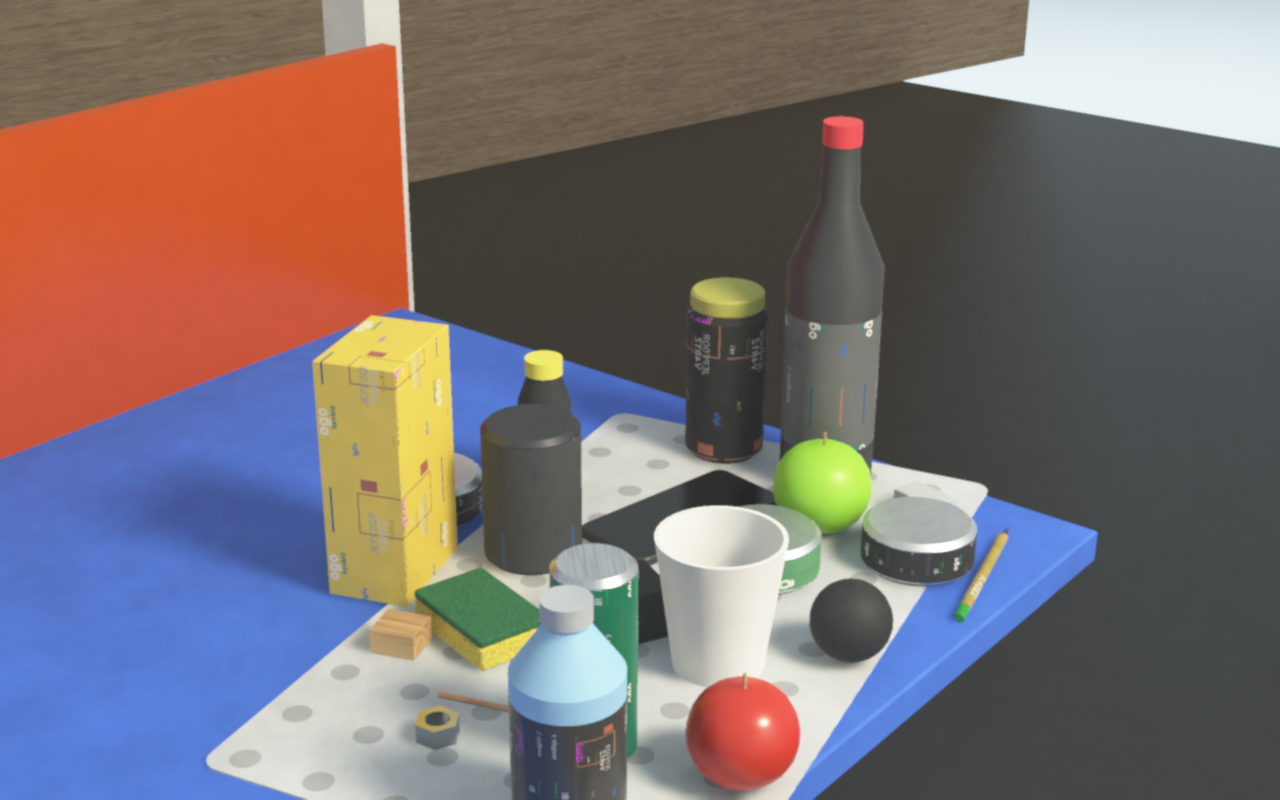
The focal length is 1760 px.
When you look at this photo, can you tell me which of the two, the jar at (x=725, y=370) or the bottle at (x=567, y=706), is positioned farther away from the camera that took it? the jar
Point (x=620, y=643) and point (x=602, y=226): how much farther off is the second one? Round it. about 3.7 m
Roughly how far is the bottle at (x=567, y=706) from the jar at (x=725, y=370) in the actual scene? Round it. about 0.5 m
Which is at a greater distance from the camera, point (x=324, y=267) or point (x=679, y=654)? point (x=324, y=267)
